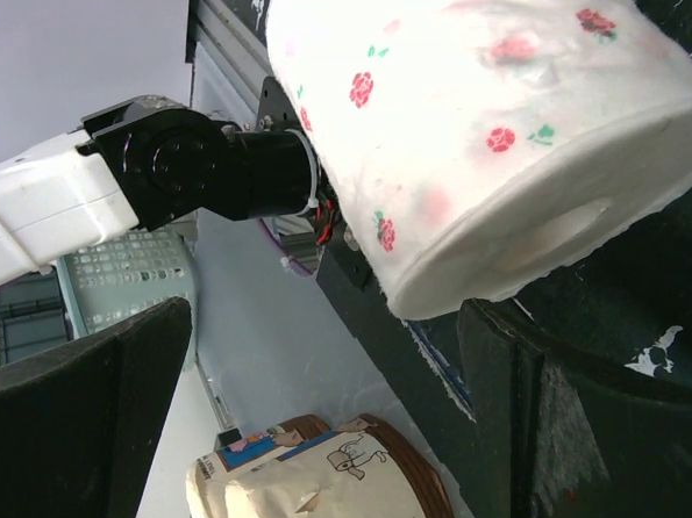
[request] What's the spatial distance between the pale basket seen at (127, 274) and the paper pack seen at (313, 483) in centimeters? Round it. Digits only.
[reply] 48
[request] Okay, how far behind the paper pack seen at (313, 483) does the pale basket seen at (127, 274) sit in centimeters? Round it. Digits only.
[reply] 37
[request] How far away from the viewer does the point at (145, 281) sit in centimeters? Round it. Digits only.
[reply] 65
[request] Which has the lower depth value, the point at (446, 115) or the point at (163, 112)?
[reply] point at (446, 115)
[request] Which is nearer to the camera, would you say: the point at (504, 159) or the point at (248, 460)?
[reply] point at (504, 159)
